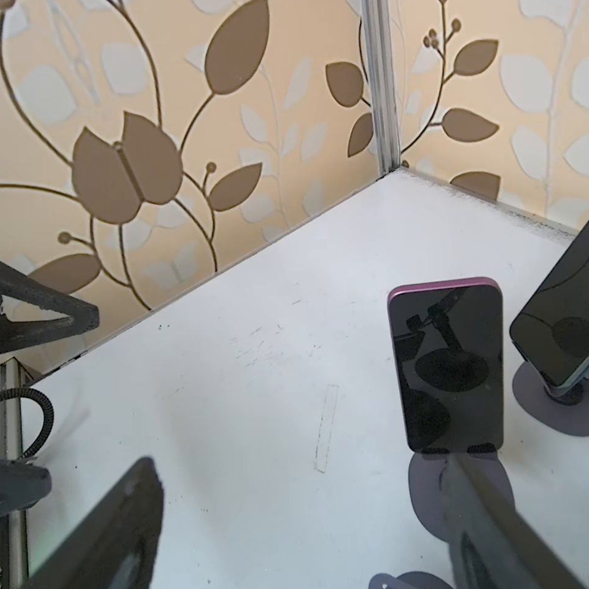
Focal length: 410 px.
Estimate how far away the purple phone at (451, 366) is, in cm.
27.6
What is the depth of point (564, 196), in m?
0.592
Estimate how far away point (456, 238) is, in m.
0.612
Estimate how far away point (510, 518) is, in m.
0.073
